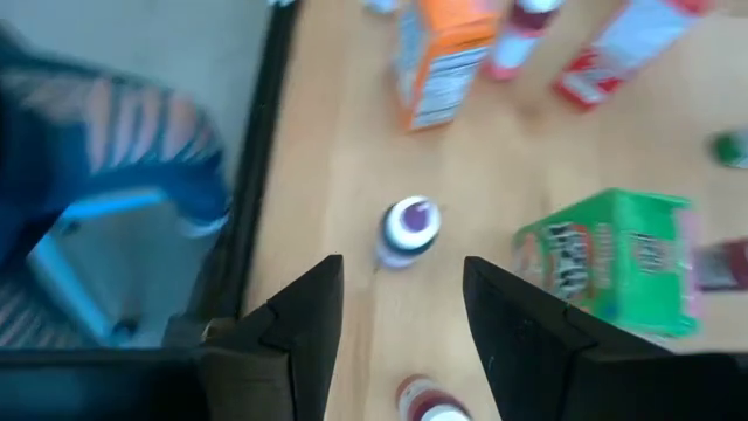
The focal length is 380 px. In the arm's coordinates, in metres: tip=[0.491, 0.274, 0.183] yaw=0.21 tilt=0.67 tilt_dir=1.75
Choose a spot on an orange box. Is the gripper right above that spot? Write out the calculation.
Orange box: pixel (448, 27)
Spot straight below the gripper: (381, 308)
Error right in the picture: about 0.034 m
Error up in the picture: about 0.149 m
Picture right, in the arm's axes = (cos(yaw), sin(yaw)) = (cos(0.21), sin(0.21)) = (0.978, 0.208)
Picture up, in the arm's axes = (-sin(yaw), cos(yaw)) = (-0.208, 0.978)
Move = error right * picture right + error up * picture up = 0.034 * (0.978, 0.208) + 0.149 * (-0.208, 0.978) = (0.002, 0.153) m
Target = tip + move = (0.491, 0.274) + (0.002, 0.153) = (0.493, 0.427) m
Distance to move = sqrt(0.002^2 + 0.153^2) = 0.153 m
Lined up (within 0.02 m)? 0.153 >= 0.02, so no
